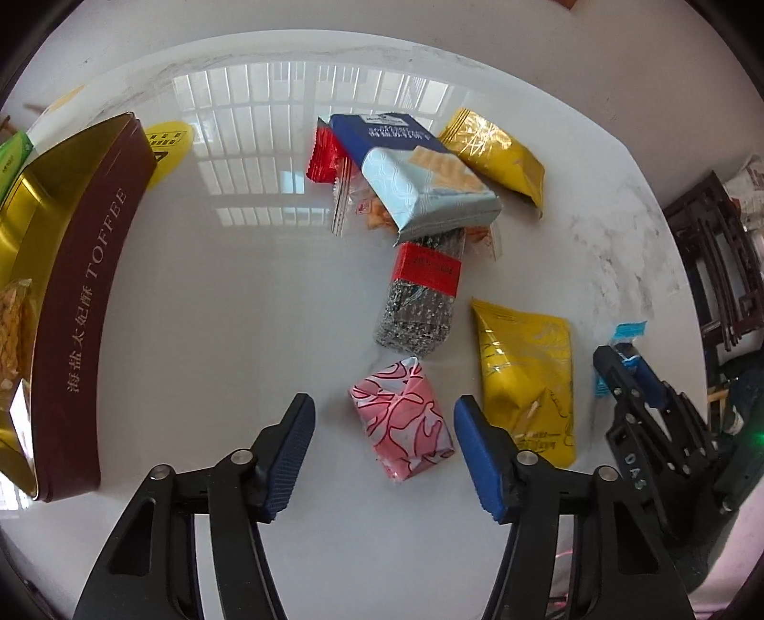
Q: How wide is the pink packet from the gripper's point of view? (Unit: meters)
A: 0.030 meters
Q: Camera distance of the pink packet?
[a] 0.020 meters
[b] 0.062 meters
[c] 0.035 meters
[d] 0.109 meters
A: d
